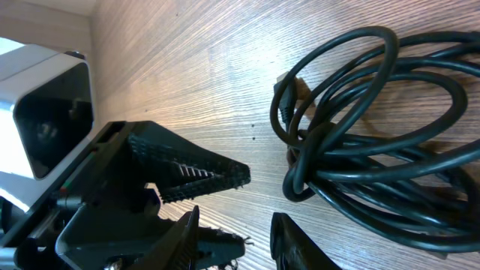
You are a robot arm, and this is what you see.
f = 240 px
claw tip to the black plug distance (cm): 13.8
